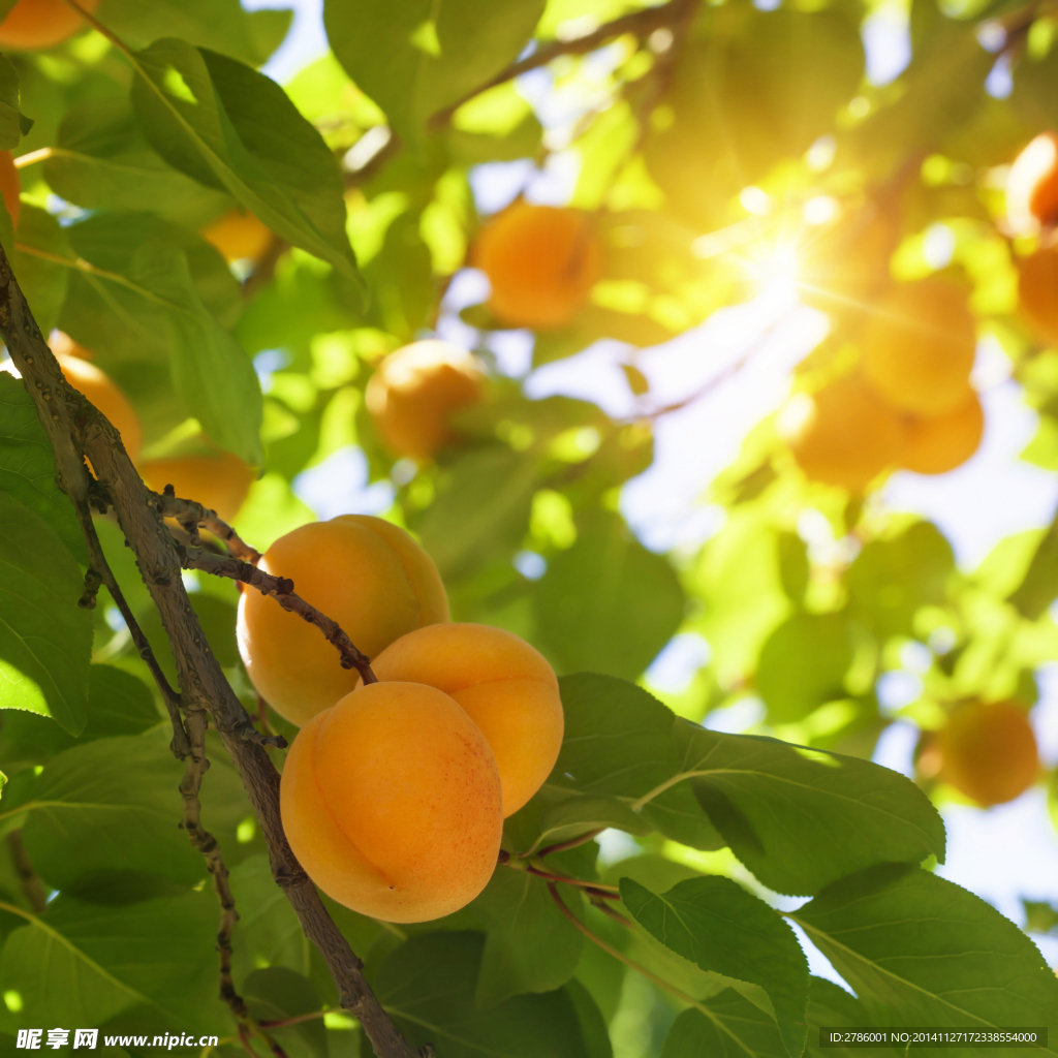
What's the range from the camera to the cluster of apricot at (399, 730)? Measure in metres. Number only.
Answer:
0.282
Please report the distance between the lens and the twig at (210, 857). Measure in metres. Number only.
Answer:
0.312
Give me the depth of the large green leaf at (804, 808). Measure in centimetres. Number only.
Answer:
33.9
